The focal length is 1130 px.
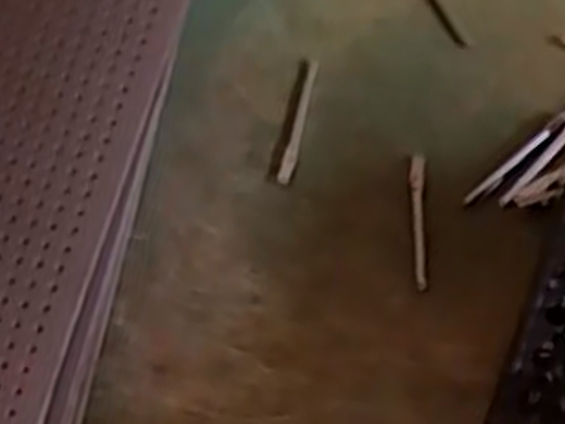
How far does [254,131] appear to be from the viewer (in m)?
0.54

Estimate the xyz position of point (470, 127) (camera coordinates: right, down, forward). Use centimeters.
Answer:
(8.7, -3.9, 52.1)

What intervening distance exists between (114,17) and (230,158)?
82mm

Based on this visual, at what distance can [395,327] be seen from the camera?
0.48 meters

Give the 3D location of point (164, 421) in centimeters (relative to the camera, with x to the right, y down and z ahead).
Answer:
(-4.8, 8.7, 48.1)

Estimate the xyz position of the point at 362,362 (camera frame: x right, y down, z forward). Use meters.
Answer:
(0.034, 0.063, 0.477)

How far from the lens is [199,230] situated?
52.4 cm

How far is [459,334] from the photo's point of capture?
18.62 inches

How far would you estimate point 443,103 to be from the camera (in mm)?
531

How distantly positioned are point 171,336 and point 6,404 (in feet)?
0.24

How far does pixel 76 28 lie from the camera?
0.54 m

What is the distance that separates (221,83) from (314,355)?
149 mm

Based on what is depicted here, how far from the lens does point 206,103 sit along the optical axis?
55.3 centimetres

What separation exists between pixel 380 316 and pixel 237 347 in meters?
0.06

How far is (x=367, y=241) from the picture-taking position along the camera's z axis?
0.51 meters

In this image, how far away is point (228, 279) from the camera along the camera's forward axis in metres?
0.51

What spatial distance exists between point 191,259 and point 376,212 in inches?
3.34

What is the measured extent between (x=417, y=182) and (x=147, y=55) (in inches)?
5.33
